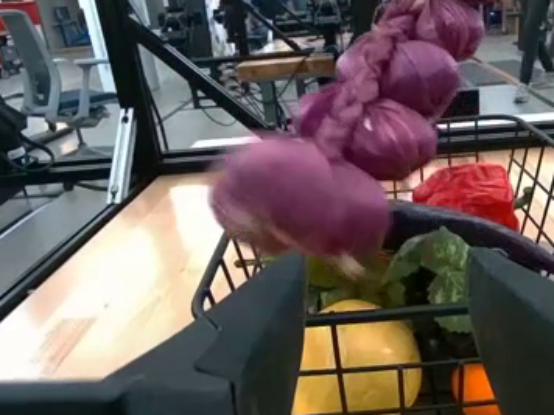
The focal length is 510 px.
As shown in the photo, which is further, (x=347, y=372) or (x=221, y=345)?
(x=347, y=372)

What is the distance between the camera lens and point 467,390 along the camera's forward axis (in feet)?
0.847

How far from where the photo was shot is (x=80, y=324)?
1.514ft

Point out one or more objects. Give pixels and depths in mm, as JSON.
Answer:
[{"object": "red pepper", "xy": [467, 190], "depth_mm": 358}]

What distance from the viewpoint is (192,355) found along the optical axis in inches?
2.50

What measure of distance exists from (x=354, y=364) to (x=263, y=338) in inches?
7.80

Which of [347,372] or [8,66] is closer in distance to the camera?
[347,372]

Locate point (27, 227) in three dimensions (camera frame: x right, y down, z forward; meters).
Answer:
(-1.486, 0.117, 3.237)

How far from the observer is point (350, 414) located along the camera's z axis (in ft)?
0.788

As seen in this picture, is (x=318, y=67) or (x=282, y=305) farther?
(x=318, y=67)

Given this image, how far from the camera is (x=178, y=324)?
1.427 ft

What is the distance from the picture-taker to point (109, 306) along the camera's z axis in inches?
18.94

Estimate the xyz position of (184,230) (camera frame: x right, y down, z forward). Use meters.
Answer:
(-0.107, 0.027, 0.616)

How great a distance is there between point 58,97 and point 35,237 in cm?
113.2

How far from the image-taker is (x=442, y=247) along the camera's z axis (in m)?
0.259

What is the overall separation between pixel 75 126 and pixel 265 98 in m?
1.886

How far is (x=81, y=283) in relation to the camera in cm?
53.3

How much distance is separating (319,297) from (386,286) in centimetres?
4.6
